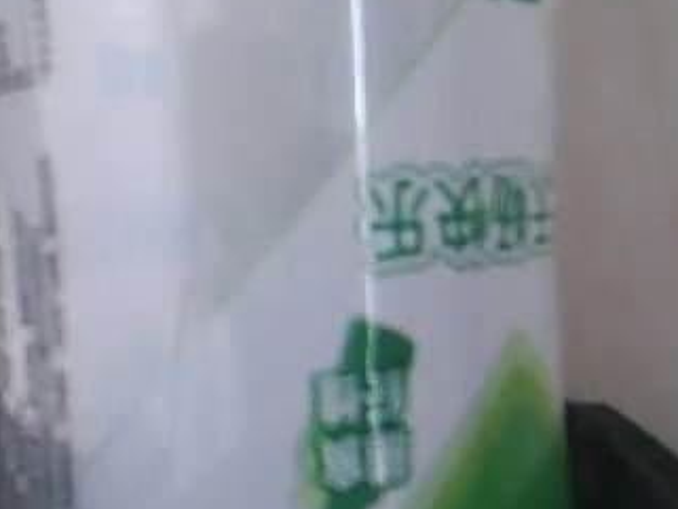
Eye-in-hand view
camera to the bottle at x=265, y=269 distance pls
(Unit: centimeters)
7.8cm
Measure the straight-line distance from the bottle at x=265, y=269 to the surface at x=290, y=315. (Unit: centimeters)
0.4cm
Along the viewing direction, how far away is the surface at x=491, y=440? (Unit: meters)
0.083m
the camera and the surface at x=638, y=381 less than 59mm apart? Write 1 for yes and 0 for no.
0
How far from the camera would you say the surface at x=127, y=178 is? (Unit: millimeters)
78mm
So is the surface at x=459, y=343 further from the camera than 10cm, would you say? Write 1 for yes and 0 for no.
0
